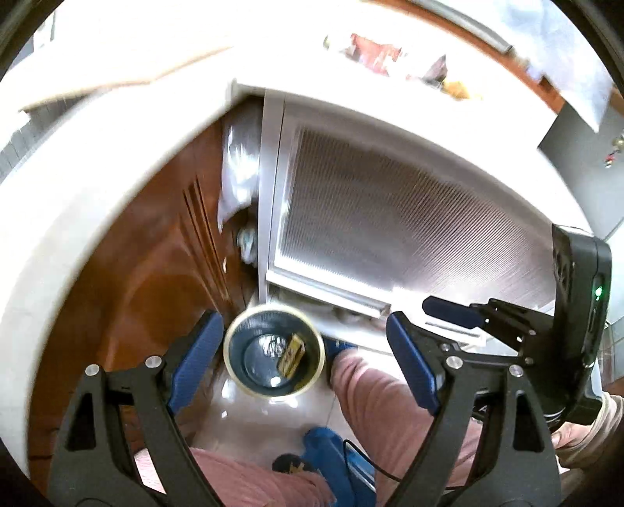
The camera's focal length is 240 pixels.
Measure how far the surface at (202, 90) and the surface at (434, 382) are from each other.
Answer:
Around 9.8 inches, point to point.
Distance to the surface at (330, 291) exceeds distance to the surface at (208, 322) by how much?
Answer:
The gap is 14.7 inches.
Tell me how far into the scene the surface at (124, 168) sits, measured from the camera.
Answer:
It's roughly 4.6 inches from the lens.
What's the front-to-back distance from the surface at (434, 382) to the surface at (205, 339), relative to the camera?
Answer:
That's about 1.2 inches.
Who is nearer to the camera, the surface at (185, 348) or the surface at (202, 90)?
Answer:
The surface at (185, 348) is nearer the lens.
